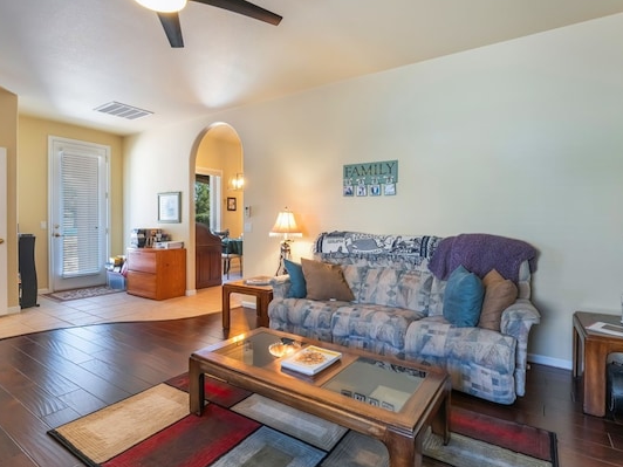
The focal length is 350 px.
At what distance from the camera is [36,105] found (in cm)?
470

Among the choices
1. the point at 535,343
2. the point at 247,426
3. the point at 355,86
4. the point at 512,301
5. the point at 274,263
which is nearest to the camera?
the point at 247,426

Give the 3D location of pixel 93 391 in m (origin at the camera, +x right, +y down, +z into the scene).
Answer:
(-1.47, 1.06, 2.33)

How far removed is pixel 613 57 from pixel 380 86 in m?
1.84

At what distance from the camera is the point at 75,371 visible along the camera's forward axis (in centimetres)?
262

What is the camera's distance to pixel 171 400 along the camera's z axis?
2.21 meters

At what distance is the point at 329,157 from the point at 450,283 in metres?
2.04

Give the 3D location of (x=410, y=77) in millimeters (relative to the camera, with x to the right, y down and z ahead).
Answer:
(969, -1529, 3529)

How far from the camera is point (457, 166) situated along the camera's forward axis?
3.32 meters

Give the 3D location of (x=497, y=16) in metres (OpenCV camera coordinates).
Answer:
(1.39, -1.63, 2.72)

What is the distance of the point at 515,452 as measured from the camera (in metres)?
1.79

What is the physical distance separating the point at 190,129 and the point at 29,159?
2484mm

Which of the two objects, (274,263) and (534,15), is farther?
(274,263)

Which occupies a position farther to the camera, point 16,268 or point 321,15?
point 16,268

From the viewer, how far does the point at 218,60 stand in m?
3.34

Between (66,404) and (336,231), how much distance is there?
278 cm

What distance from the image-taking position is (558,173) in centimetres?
291

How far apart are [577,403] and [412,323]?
3.64 feet

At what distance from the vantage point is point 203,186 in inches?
306

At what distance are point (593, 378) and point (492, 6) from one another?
2.57 metres

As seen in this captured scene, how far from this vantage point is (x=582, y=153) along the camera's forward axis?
9.28ft

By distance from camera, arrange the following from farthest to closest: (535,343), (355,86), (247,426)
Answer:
(355,86), (535,343), (247,426)

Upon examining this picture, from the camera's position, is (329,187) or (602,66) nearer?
(602,66)
